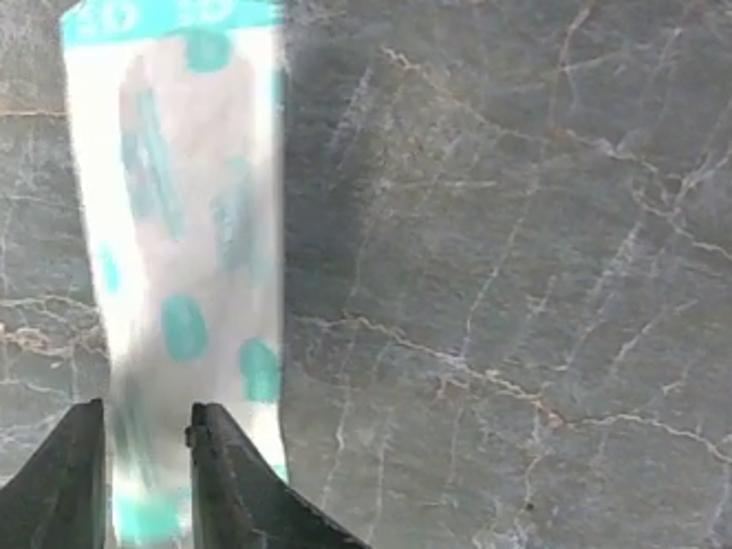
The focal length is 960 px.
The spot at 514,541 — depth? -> I'd estimate 0.174 meters.
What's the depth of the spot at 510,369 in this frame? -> 0.163 meters or so.
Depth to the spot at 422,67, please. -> The depth is 0.145 meters.
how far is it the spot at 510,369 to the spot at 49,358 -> Looks like 0.076 meters.
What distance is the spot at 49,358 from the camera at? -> It's 0.155 meters away.
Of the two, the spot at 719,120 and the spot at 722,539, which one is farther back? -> It would be the spot at 722,539.
